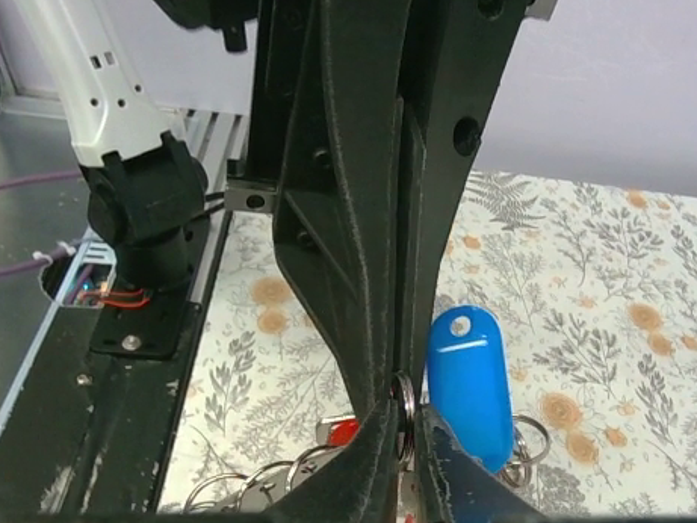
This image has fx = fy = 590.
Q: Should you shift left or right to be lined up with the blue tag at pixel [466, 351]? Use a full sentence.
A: The blue tag at pixel [466, 351] is positioned to the gripper's right.
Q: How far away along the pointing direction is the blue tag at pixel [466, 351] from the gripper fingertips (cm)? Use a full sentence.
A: Along the tool axis, the blue tag at pixel [466, 351] sits beyond the tool tip by 1.4 centimeters.
